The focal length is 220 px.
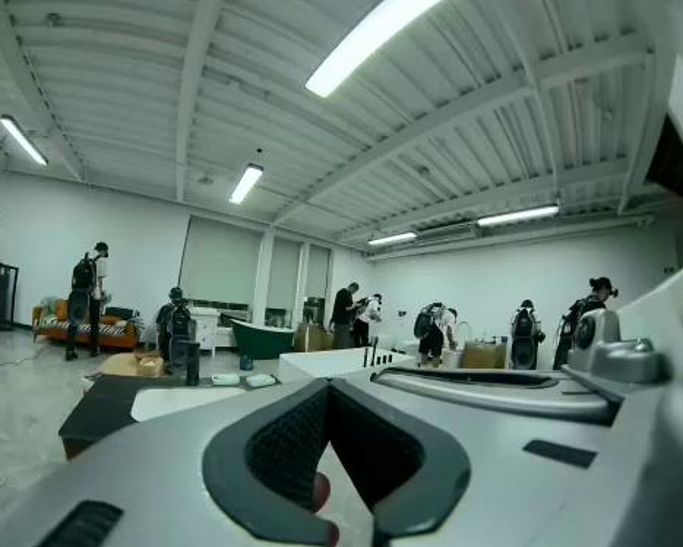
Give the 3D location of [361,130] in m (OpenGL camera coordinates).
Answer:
(0.224, 1.432, -1.991)

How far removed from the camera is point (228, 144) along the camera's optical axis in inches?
84.45

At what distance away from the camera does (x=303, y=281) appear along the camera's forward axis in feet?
16.338

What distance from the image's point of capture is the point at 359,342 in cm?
423.6

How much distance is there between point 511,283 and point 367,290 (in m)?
3.226

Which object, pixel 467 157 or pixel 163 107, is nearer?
pixel 163 107

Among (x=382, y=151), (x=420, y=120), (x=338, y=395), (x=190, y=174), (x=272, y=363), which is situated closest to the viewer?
(x=338, y=395)

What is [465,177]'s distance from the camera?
2.578m

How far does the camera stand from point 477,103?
50.35 inches

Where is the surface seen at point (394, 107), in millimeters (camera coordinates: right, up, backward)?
(483, 1451, -1651)

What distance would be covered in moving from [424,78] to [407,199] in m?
2.143

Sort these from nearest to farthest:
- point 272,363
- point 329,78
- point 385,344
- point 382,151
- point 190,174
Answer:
point 329,78 → point 382,151 → point 190,174 → point 272,363 → point 385,344

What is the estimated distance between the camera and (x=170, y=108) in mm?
1480

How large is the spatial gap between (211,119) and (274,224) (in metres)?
2.672

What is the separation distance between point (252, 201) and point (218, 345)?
2.776 metres

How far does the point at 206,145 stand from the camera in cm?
212.4

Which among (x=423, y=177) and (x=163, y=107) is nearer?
(x=163, y=107)

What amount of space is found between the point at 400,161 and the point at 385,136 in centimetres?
47.2

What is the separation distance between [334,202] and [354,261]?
83.12 inches

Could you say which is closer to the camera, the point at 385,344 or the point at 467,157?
the point at 467,157

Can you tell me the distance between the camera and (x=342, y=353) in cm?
252.7

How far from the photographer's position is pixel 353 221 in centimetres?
408.3

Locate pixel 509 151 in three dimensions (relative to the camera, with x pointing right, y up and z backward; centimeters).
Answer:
(185.4, 131.7, -192.4)
